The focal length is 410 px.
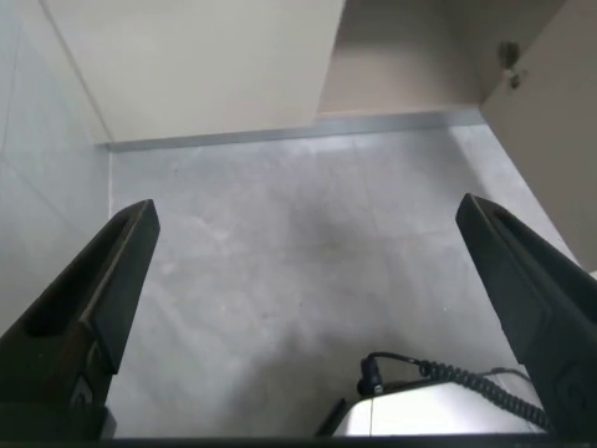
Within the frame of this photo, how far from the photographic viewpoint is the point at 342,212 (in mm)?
879

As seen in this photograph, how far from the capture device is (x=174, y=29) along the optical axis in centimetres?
55.1

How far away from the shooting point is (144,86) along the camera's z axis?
63.9cm

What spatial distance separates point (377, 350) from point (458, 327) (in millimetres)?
181

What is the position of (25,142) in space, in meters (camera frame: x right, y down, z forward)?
(-0.324, -0.097, 0.465)

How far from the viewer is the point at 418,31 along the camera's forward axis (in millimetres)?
917

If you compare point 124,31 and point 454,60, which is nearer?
point 124,31

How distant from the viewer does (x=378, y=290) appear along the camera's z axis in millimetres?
824

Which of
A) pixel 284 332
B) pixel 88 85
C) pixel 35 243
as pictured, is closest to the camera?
pixel 35 243

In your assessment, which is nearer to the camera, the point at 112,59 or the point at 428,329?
the point at 112,59

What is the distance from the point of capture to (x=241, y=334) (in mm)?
752

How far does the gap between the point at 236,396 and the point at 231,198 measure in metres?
0.390

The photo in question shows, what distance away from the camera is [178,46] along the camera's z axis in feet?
1.905

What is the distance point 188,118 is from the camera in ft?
2.397

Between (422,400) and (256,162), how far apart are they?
0.583m

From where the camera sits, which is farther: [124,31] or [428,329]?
[428,329]

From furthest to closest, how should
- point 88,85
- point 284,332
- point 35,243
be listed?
1. point 284,332
2. point 88,85
3. point 35,243

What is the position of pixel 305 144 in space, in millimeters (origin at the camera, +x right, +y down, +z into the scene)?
(15, -180, 932)

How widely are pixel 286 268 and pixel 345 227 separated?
0.156 meters

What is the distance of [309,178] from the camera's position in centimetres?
90.0

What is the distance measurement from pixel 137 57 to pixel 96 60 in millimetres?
58

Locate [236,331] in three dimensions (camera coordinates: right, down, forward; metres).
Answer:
(-0.116, 0.202, 0.753)

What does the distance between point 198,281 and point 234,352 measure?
15.2cm
